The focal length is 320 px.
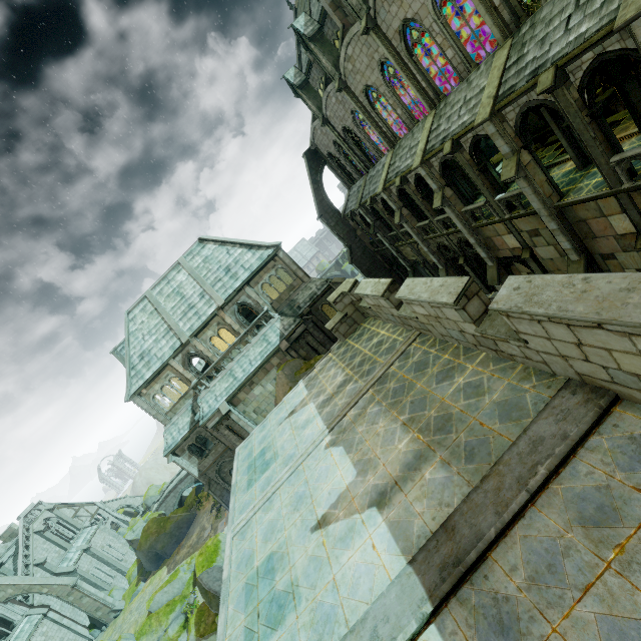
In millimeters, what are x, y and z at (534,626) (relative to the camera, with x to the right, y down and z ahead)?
(2435, 3485, 3650)

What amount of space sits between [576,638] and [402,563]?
2.34 meters

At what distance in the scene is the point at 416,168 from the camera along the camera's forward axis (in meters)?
20.5

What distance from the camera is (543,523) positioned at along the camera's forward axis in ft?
14.0

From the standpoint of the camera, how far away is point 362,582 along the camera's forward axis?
5.44 meters

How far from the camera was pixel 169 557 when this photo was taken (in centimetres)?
3403

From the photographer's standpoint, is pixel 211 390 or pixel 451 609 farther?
pixel 211 390

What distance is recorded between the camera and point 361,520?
6418mm

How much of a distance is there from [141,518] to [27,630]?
18604mm

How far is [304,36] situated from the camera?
23.2 m

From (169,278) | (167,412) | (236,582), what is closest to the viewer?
(236,582)

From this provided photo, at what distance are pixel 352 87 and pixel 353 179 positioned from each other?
42.2 ft

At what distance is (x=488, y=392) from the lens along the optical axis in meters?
6.38

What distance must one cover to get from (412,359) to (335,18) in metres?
28.0

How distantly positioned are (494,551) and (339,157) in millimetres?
36292

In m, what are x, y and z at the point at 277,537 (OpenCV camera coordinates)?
(-1.06, 5.39, 7.96)

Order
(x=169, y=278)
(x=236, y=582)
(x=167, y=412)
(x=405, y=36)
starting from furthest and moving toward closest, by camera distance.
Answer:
(x=169, y=278)
(x=167, y=412)
(x=405, y=36)
(x=236, y=582)

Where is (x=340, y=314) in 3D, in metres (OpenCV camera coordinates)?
(0.89, -0.25, 14.55)

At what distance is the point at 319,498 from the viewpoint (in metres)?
7.85

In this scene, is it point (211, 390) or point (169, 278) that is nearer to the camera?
point (211, 390)

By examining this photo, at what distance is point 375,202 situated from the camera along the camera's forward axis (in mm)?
29078

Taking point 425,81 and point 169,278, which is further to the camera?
point 169,278

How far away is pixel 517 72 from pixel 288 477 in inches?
702
